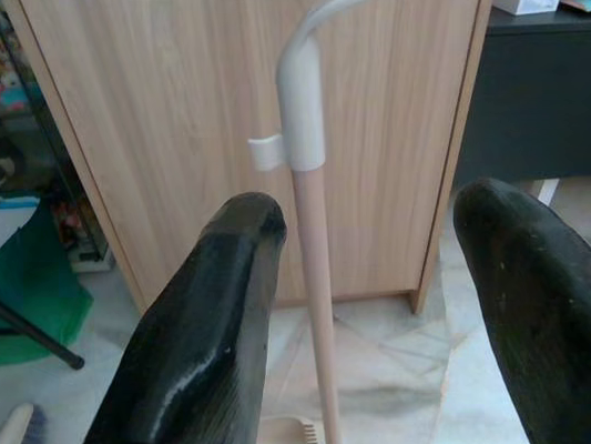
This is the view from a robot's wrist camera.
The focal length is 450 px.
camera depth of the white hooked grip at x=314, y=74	0.179 metres
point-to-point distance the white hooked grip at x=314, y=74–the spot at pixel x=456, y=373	0.812 metres
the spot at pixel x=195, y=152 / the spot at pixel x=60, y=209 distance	0.496 metres
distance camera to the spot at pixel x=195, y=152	0.640 metres
